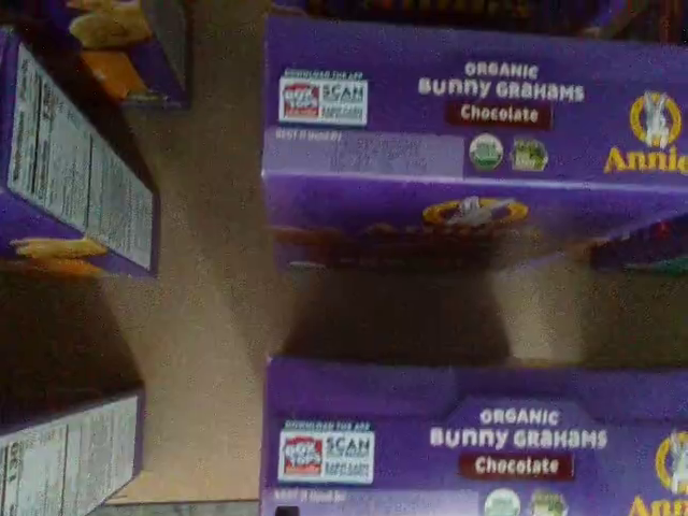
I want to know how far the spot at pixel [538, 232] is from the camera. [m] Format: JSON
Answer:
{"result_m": 0.243}
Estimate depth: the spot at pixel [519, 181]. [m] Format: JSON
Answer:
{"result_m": 0.185}
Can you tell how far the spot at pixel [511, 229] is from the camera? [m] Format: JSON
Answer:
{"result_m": 0.236}
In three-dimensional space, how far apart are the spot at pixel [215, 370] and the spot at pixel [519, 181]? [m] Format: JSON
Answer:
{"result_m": 0.236}
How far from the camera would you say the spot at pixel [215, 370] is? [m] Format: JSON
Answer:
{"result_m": 0.367}
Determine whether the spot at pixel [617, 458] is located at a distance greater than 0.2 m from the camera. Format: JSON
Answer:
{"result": false}
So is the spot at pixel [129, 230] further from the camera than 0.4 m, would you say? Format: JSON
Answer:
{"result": false}
